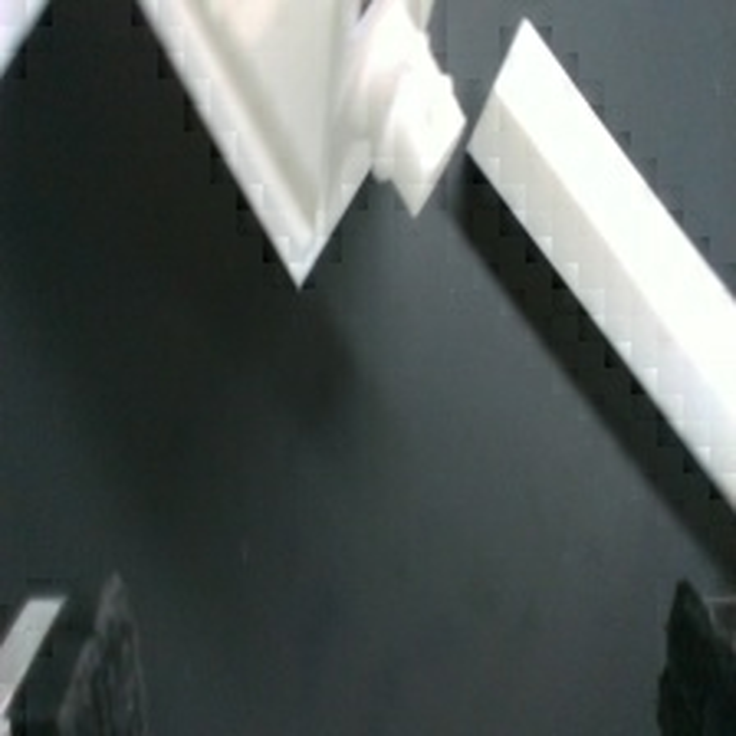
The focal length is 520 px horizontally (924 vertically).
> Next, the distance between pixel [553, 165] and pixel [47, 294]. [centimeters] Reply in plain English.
The estimated distance from pixel [47, 294] to pixel [553, 165] is 18.2 centimetres.
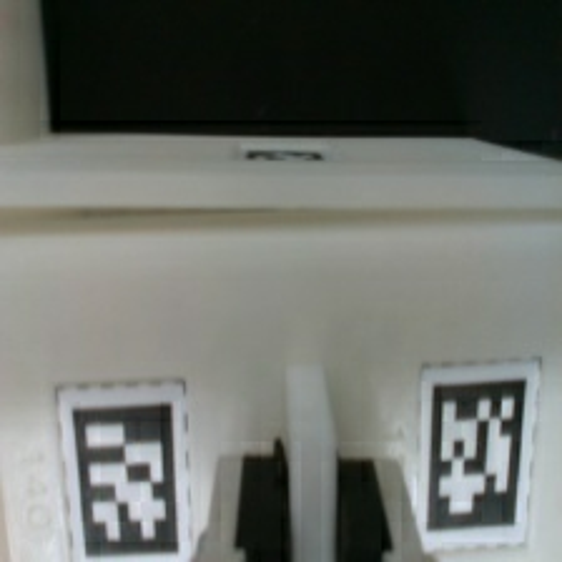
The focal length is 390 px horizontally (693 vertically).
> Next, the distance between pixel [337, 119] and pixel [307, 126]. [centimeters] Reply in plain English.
The estimated distance from pixel [307, 126] to pixel [337, 119] is 1.0 centimetres.
